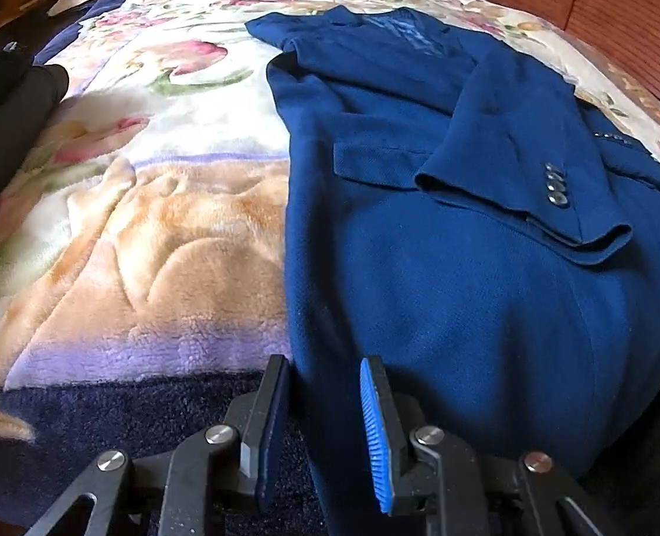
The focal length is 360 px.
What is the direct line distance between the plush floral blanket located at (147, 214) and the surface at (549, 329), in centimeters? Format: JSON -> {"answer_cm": 19}
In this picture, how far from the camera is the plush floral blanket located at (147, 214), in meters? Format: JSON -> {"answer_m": 0.16}
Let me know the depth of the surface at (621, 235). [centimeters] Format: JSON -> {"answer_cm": 15}
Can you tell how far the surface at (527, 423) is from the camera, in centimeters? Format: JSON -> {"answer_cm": 11}
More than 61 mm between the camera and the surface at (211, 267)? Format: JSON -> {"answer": true}
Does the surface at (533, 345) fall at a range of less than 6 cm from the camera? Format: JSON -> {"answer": false}
